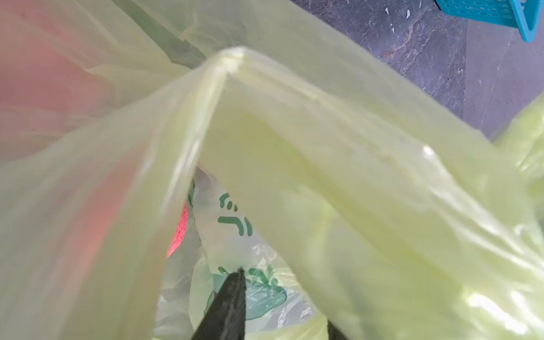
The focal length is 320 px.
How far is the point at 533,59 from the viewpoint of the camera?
480 mm

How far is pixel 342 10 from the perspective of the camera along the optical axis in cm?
29.6

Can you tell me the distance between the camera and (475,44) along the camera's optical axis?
1.679 ft

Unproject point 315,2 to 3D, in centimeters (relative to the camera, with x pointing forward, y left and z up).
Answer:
(27.3, -3.9, 14.2)

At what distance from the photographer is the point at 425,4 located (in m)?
0.39

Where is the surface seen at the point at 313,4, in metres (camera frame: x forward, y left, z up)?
(0.271, -0.037, 0.140)

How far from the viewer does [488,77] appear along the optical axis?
538 millimetres

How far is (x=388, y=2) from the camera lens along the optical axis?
13.28 inches

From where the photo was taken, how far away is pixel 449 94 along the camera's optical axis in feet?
1.58

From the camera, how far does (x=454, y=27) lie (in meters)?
0.45

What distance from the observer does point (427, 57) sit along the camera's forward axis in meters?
0.42

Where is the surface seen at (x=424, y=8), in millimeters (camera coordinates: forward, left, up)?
(389, -201, 198)
